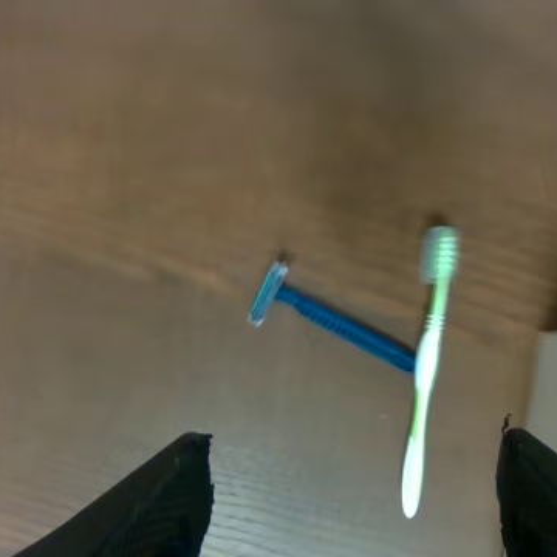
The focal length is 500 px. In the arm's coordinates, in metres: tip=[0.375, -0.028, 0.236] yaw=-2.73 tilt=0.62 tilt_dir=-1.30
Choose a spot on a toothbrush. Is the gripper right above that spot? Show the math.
Toothbrush: at (438, 265)
Going straight down, the gripper lands at: (307, 385)
Error right in the image ~ 0.089 m
Error up in the image ~ 0.082 m
Image right, in the arm's axes = (cos(yaw), sin(yaw)) = (cos(-2.73), sin(-2.73)) = (-0.916, -0.400)
Image up, in the arm's axes = (-sin(yaw), cos(yaw)) = (0.400, -0.916)
Move = error right * image right + error up * image up = 0.089 * (-0.916, -0.400) + 0.082 * (0.400, -0.916) = (-0.049, -0.111) m
Goal = tip + move = (0.375, -0.028) + (-0.049, -0.111) = (0.326, -0.139) m
Length of the move = sqrt((-0.049)**2 + (-0.111)**2) = 0.121 m
Lined up (within 0.02 m)? 0.121 >= 0.02, so no
